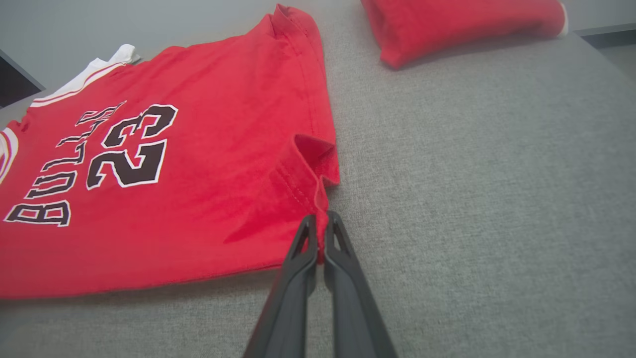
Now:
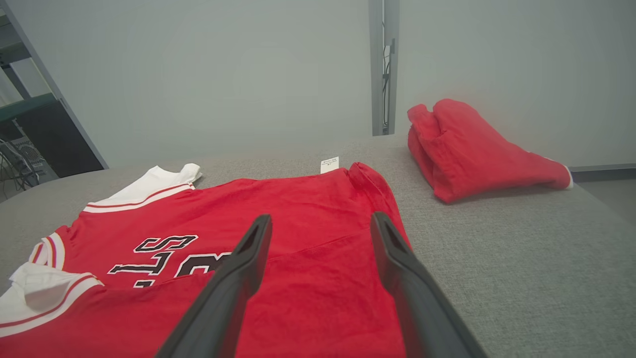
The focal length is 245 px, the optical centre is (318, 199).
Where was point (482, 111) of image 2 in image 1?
out of view
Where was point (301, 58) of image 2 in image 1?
out of view
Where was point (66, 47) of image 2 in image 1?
out of view
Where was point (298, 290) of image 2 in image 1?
[198, 193]
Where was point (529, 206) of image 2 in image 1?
[502, 61]
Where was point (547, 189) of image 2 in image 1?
[532, 39]
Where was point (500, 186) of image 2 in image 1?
[466, 35]
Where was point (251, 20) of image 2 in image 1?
out of view
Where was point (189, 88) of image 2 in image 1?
out of view
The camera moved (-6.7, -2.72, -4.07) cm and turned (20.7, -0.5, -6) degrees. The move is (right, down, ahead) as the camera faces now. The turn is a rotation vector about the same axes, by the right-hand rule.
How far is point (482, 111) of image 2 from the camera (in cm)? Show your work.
In image 1: out of view, so can't triangulate
Depth by eye ≈ 70.5 cm
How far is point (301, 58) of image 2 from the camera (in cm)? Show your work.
In image 1: out of view, so can't triangulate
Depth by eye ≈ 65.6 cm
